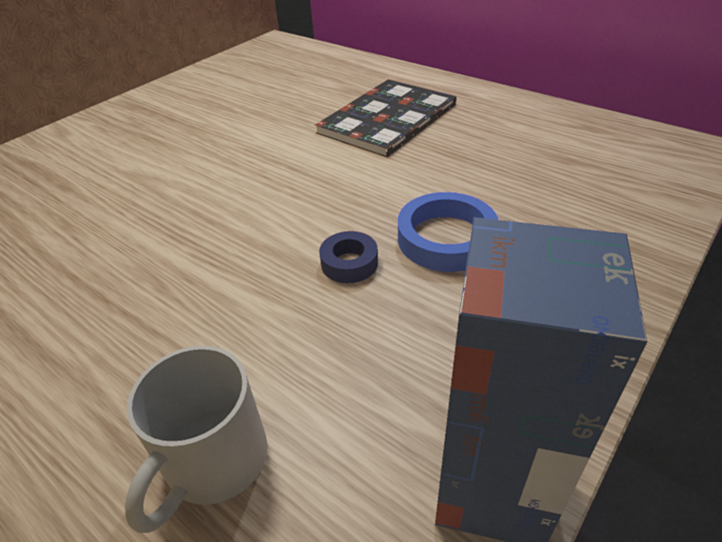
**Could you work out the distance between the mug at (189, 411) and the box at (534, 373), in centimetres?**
Roughly 27.6 cm in a straight line.

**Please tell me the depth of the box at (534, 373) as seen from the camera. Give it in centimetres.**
About 21.8 cm.

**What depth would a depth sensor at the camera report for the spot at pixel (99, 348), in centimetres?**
46.7 cm.

